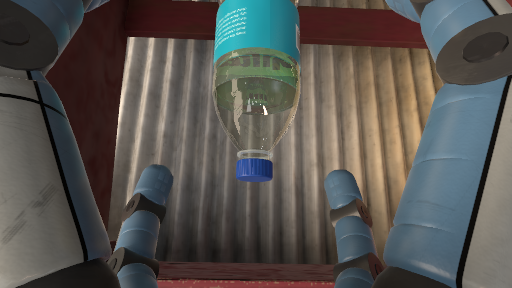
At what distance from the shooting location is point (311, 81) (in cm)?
46.8

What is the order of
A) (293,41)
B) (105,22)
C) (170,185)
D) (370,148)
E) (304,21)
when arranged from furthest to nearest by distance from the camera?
1. (370,148)
2. (304,21)
3. (105,22)
4. (293,41)
5. (170,185)

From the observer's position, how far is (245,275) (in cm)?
26.6

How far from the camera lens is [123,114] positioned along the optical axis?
441 millimetres

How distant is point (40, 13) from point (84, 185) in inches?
1.55

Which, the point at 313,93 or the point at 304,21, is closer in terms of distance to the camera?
the point at 304,21

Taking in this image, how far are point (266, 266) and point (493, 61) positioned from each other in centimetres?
32.7

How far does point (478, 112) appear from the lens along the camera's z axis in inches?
2.00

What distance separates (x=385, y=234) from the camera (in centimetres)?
40.7

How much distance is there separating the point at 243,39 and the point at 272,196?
0.752 feet

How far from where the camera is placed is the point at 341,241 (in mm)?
142

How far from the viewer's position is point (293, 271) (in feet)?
0.99

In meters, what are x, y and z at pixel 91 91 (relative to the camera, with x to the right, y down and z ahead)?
(-0.180, -0.057, 0.324)

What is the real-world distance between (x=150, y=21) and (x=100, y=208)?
0.831 feet

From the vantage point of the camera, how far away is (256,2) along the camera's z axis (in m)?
0.27

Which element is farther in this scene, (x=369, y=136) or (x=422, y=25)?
(x=369, y=136)

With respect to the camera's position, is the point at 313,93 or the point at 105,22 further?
the point at 313,93

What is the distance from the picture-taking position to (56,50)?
61mm

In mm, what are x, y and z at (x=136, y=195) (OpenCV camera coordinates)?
(-63, 27, 156)

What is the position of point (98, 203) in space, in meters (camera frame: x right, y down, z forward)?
(-0.184, 0.070, 0.347)

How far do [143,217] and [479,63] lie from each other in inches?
5.54

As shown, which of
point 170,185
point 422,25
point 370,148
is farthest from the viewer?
point 370,148

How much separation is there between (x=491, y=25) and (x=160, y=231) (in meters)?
0.41
